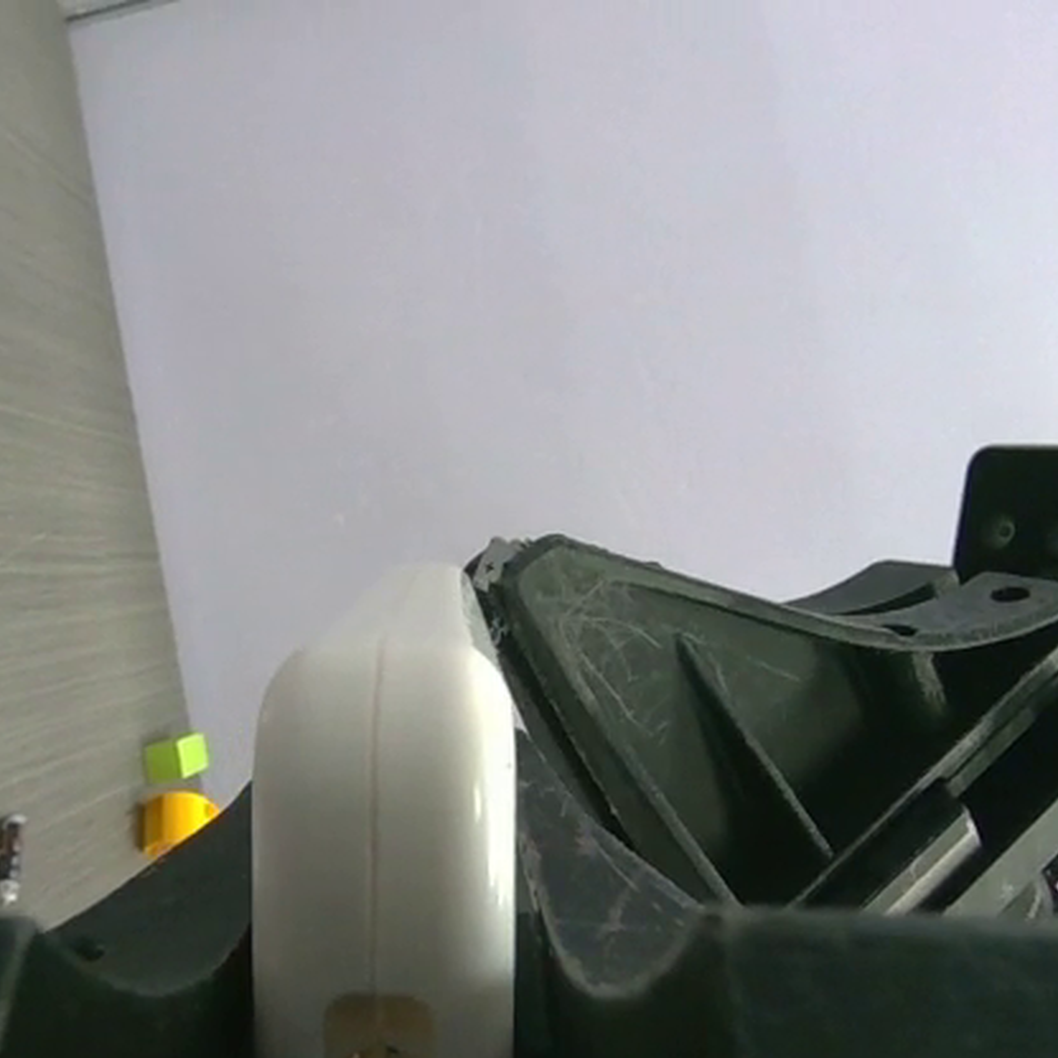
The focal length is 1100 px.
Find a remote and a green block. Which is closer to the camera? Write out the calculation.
Remote: pixel (387, 766), depth ≈ 6.5 cm
Green block: pixel (169, 754), depth ≈ 70.5 cm
Compare the depths: 6.5 < 70.5
Closer to the camera: remote
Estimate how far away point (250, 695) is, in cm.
80.7
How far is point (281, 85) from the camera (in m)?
0.795
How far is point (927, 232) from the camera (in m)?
0.753
